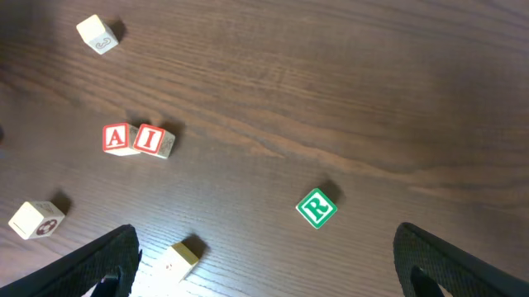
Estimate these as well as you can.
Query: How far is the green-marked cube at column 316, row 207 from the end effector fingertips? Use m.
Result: 0.183 m
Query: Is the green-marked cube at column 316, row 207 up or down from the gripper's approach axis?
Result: down
